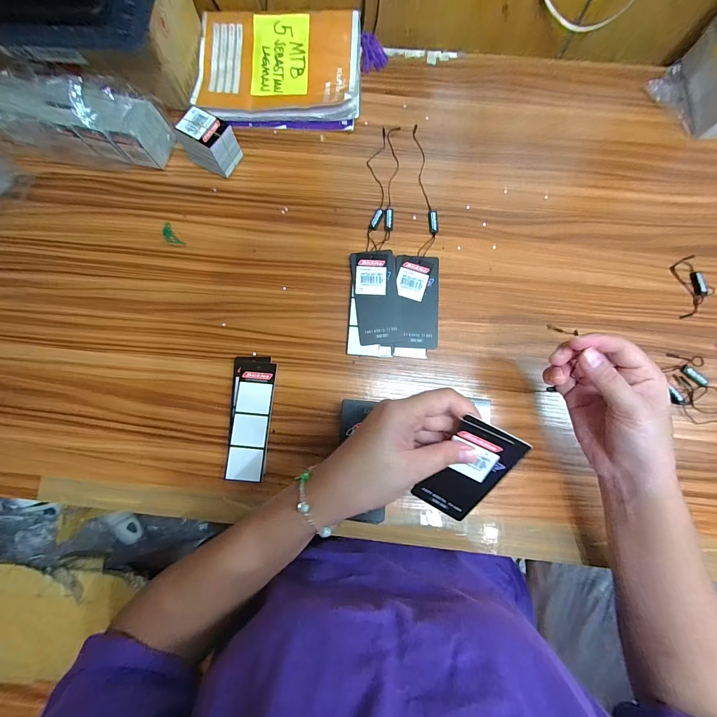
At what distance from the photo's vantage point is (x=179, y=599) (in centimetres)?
24.7

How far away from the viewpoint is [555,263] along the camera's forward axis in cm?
37.8

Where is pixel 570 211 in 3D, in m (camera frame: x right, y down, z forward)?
(0.256, -0.178, 0.387)

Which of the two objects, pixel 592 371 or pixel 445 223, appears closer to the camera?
pixel 592 371

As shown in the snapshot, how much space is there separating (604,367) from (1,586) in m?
0.573

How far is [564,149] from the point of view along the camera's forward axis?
0.402 meters

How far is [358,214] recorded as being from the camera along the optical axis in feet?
1.283

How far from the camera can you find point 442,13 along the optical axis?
15.91 inches

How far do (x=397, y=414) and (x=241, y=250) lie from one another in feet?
0.938

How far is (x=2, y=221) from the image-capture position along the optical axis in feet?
1.274

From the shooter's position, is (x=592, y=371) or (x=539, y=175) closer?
(x=592, y=371)

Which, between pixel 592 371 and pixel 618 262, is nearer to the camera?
pixel 592 371

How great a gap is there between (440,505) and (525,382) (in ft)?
0.539

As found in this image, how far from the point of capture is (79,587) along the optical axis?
13.05 inches

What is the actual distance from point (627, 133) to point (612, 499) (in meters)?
0.442

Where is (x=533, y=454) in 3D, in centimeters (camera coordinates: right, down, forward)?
(18.5, 10.1, 34.8)

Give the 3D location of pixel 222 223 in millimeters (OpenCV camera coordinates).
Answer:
(-165, -164, 393)

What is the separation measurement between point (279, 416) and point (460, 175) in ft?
1.184

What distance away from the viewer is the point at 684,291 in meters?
0.369

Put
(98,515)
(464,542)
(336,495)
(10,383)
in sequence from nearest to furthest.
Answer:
1. (336,495)
2. (464,542)
3. (10,383)
4. (98,515)

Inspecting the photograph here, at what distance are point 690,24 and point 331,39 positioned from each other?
0.439 m

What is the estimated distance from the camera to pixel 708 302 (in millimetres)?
362

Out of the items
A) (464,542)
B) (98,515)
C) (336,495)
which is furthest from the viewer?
(98,515)
